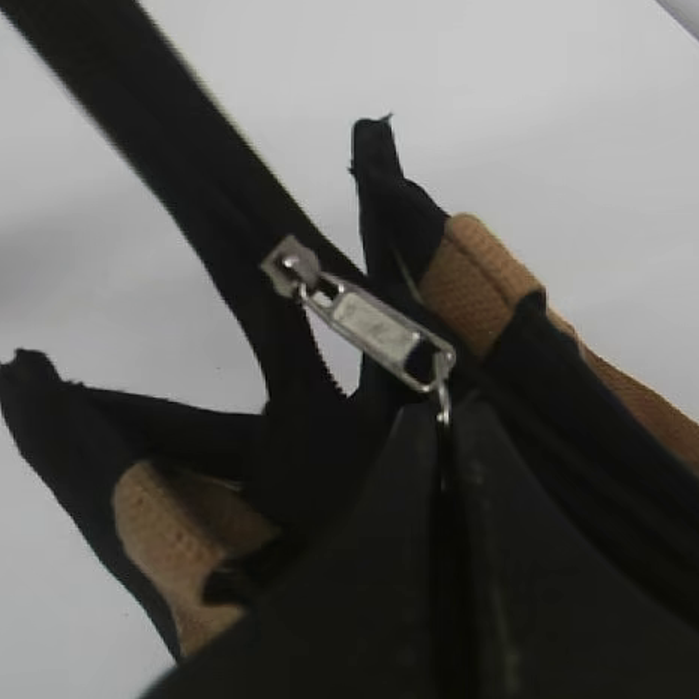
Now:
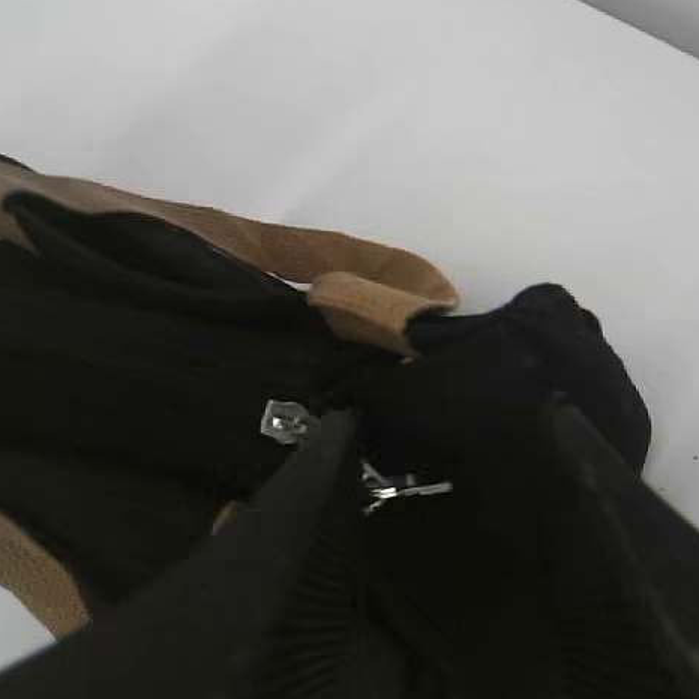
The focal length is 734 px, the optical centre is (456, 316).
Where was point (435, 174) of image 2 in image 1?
out of view
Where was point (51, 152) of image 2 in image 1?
[295, 154]
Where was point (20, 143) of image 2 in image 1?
[265, 132]
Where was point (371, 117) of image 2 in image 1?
[648, 249]
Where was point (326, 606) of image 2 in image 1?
on the gripper
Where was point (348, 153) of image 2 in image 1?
[613, 278]
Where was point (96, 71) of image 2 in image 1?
[366, 90]
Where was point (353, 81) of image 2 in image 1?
[637, 204]
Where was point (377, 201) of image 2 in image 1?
[633, 343]
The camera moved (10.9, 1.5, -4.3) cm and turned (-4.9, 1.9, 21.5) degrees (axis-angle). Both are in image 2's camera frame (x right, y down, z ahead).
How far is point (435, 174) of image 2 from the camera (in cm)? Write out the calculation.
In image 1: out of view, so can't triangulate
Estimated depth ≈ 39.3 cm
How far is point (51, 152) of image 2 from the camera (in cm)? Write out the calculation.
In image 1: (295, 154)
Lens distortion: small
Corrected for the turn = (295, 154) rotated by (4.9, -1.9, -21.5) degrees = (205, 164)
Parallax in x = 205 − 51 = 154 px
Pixels from centre = 205 − 456 = -251 px
Depth = (focal length × move right − pixels from centre × move ahead) ÷ parallax = (734 × 10.9 − (-251) × (-4.3)) ÷ 154 = (8000.6 − 1079.3) ÷ 154 = 6921.3 ÷ 154 = 44.9 cm
